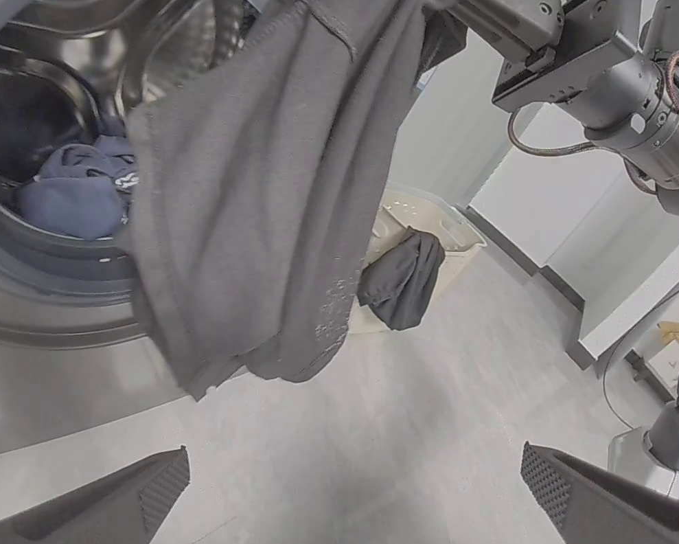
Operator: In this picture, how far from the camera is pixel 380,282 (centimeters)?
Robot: 75.7 centimetres.
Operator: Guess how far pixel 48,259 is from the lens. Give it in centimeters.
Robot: 29.4 centimetres.
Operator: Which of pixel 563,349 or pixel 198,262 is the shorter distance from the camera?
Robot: Pixel 198,262.
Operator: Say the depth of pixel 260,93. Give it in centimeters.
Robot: 15.5 centimetres.
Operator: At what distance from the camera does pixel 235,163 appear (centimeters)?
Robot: 16.7 centimetres.
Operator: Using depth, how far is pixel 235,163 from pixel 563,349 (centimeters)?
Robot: 201.2 centimetres.
